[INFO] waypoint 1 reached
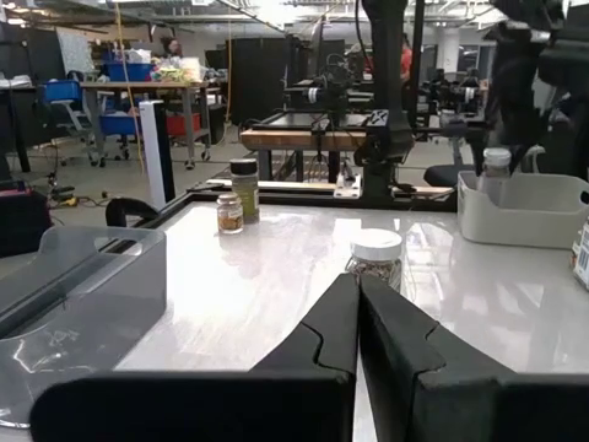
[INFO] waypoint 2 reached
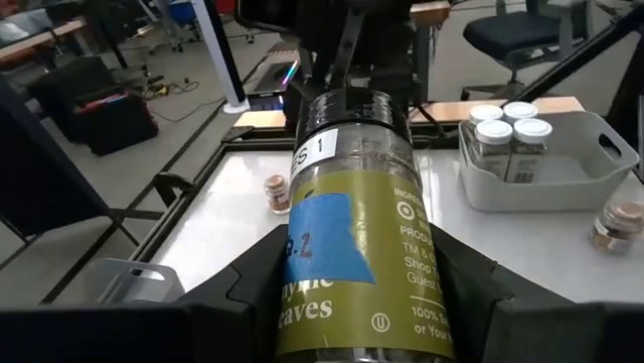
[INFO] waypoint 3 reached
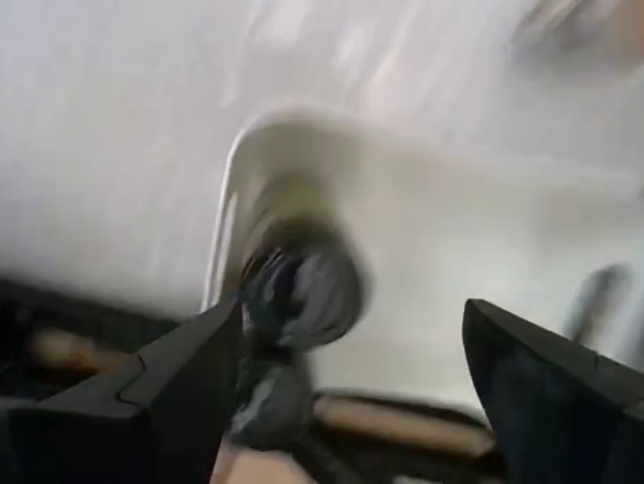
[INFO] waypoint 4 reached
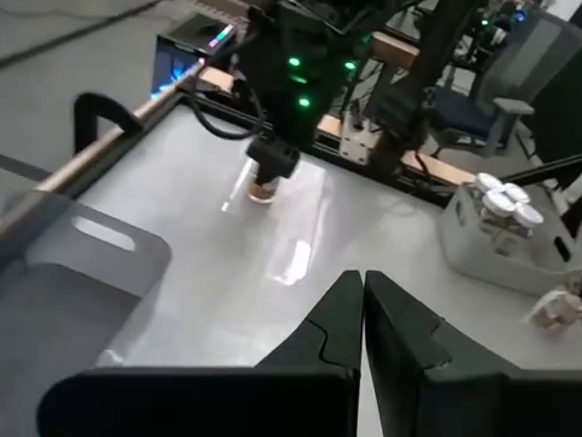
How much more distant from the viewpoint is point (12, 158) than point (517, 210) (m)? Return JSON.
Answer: {"estimate_m": 1.07}
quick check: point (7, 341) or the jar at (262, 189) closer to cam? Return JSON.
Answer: {"estimate": "point (7, 341)"}
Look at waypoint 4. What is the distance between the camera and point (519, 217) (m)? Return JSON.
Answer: {"estimate_m": 0.53}
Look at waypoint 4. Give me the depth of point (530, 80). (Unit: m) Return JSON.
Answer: {"estimate_m": 1.98}
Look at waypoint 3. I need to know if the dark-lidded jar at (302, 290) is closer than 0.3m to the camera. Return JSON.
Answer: {"estimate": true}
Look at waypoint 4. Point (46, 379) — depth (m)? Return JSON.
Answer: {"estimate_m": 0.32}
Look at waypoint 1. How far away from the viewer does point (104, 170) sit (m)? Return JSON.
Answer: {"estimate_m": 4.38}
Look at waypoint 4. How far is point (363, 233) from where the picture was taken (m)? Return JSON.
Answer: {"estimate_m": 0.57}
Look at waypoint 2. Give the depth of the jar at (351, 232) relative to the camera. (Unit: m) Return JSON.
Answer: {"estimate_m": 0.08}
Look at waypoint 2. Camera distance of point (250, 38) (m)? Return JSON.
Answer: {"estimate_m": 4.45}
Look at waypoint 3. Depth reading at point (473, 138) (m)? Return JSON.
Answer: {"estimate_m": 0.25}
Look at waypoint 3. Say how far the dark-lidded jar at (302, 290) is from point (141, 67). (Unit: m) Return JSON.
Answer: {"estimate_m": 0.14}
